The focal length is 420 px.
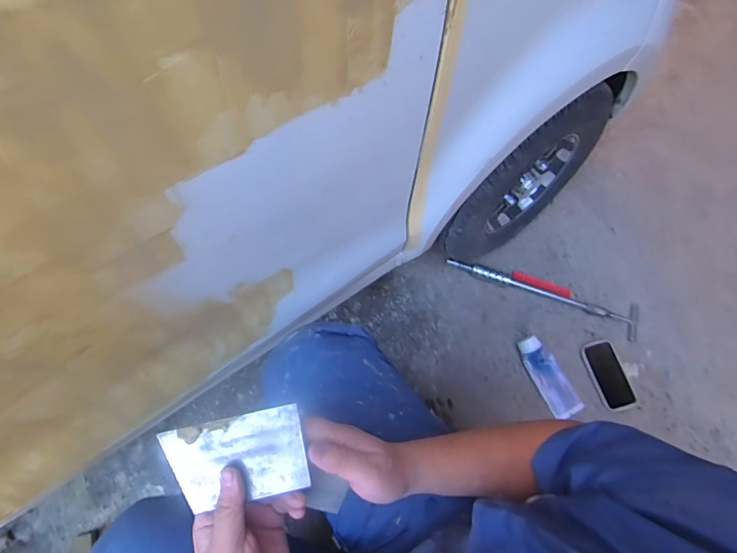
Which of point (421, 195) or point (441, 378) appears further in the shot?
point (441, 378)

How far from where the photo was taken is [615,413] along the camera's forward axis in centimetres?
99.2

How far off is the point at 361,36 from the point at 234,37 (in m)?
0.11

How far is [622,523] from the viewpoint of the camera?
27.1cm

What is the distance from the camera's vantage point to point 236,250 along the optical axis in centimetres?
46.8

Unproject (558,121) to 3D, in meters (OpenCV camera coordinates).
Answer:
(0.360, -0.294, 0.789)

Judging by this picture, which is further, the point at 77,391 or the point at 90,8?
the point at 77,391

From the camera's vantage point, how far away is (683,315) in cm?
112.7

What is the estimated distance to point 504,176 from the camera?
0.73 meters

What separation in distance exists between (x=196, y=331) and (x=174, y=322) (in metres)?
0.05

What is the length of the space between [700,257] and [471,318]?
28.27 inches

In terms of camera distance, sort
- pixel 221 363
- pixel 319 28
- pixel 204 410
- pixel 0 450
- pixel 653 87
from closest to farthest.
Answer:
pixel 319 28, pixel 0 450, pixel 221 363, pixel 204 410, pixel 653 87

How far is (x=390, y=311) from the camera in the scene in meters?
1.05

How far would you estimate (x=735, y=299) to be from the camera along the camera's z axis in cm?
115.6

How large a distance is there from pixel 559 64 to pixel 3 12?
2.071 ft

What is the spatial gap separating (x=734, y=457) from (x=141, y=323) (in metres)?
1.30

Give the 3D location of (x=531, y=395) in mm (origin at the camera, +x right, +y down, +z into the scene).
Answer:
(386, 282, 984)

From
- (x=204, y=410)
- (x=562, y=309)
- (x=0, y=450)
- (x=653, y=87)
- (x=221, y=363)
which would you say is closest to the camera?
(x=0, y=450)

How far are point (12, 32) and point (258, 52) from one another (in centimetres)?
13.6

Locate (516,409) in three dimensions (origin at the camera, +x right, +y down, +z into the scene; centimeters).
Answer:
(34.8, 31.2, 97.7)

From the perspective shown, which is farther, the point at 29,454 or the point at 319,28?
the point at 29,454

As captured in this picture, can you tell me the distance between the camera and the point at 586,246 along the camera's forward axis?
1.12m

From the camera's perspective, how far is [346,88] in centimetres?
37.6
